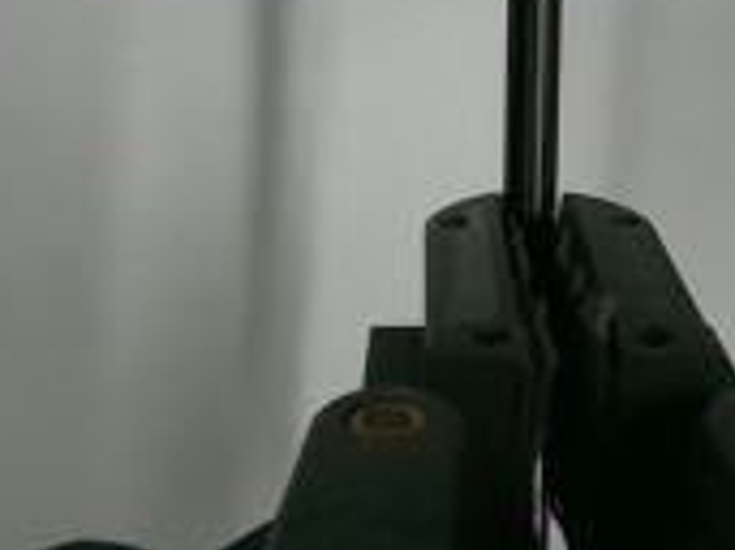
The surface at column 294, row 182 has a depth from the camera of 19.3 cm.
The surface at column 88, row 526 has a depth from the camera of 20.5 cm.
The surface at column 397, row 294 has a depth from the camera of 19.7 cm.
